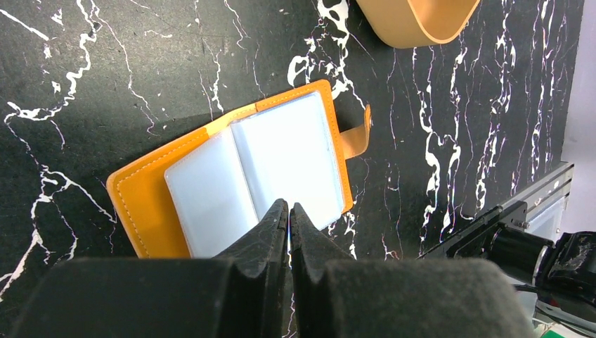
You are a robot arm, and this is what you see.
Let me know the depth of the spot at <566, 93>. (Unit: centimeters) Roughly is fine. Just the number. 48
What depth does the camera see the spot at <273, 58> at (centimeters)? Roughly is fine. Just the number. 19
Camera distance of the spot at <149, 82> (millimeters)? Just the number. 154
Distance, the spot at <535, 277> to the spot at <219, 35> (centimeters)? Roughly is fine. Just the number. 42
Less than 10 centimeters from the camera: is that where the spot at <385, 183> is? no
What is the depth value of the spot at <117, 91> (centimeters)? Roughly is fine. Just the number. 15
